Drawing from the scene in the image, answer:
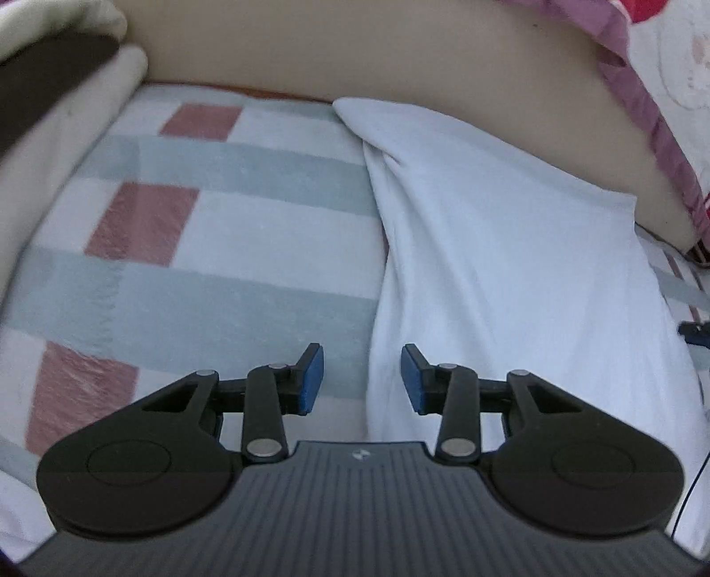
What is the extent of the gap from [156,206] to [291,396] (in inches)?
7.39

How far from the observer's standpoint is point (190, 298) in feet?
0.582

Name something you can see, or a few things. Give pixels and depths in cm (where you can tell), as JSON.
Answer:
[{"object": "rolled cream cover", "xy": [66, 132]}, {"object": "checked blanket", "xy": [231, 284], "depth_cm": 18.9}, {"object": "white garment", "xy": [496, 266]}]

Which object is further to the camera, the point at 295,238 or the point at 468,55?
the point at 468,55

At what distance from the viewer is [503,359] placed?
194 mm

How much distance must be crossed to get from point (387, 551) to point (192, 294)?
0.179m

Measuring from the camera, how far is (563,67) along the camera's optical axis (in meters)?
0.262

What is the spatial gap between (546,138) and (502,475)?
42.7 cm

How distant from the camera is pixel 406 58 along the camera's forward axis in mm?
292

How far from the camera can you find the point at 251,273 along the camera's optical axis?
19.7cm

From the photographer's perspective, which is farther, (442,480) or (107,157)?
(107,157)

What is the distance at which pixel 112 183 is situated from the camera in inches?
7.90

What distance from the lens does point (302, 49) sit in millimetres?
287

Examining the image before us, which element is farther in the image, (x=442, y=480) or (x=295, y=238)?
(x=295, y=238)

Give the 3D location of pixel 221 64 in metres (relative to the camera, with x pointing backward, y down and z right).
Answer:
(-0.296, -0.250, -0.157)

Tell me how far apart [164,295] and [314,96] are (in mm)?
283

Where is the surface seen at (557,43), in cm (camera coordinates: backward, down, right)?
(-24.0, -26.1, 21.6)

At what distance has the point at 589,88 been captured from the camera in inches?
10.76
